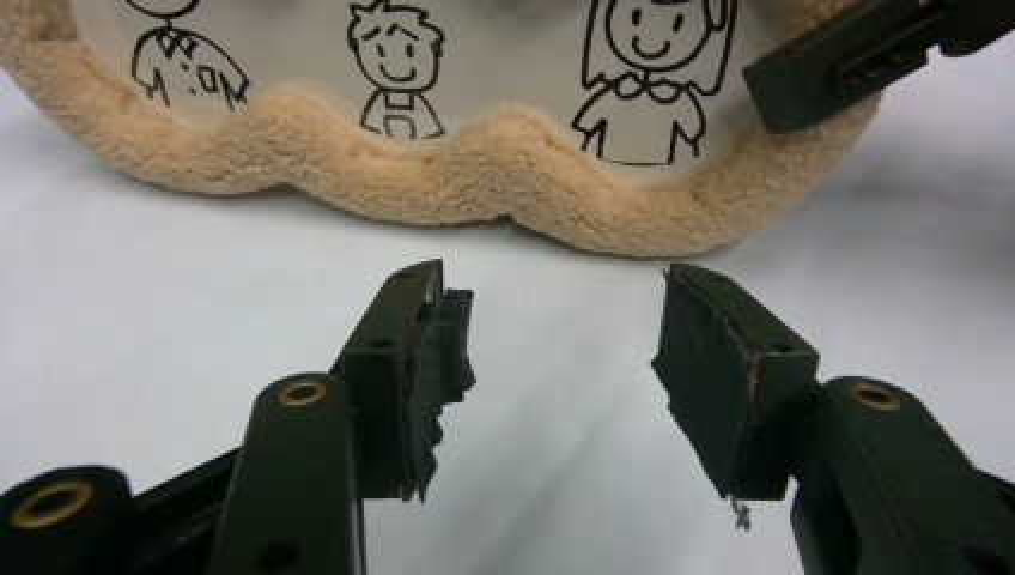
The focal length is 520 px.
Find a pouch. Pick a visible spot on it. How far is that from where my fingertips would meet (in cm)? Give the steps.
Where the fingertips would meet: pixel (553, 297), depth ≈ 11.2 cm
Pouch: pixel (479, 180), depth ≈ 18.8 cm
Ahead = object depth - fingertip depth = 18.8 - 11.2 = 7.6 cm
Right of the fingertips ≈ -2.0 cm
Down from the fingertips ≈ -4.1 cm
Straight-line distance = sqrt(ahead^2 + right^2 + down^2) = sqrt(7.6^2 + (-2.0)^2 + (-4.1)^2) = 8.9 cm
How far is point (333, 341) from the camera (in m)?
0.173
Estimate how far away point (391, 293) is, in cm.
9.0
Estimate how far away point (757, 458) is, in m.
0.077
